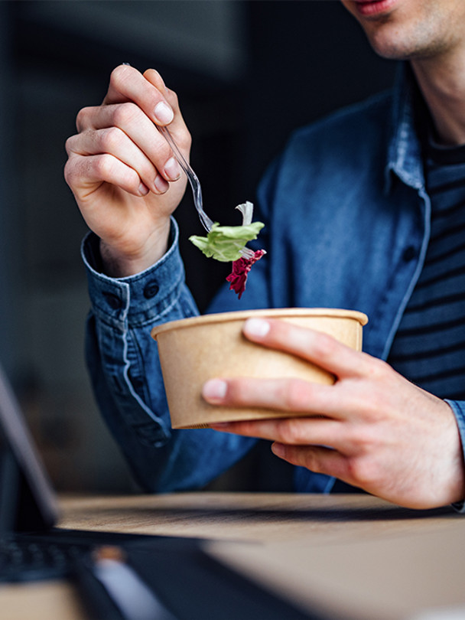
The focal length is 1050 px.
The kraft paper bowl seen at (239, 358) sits 71.1 centimeters from the camera.
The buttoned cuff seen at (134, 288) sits 91.0 centimeters from the camera.
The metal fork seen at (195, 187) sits 86.1 centimeters from the camera.
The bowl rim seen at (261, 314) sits 70.4 centimeters from the camera.
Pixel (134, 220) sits 90.0 centimeters from the camera.
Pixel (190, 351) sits 73.0 centimeters from the camera.
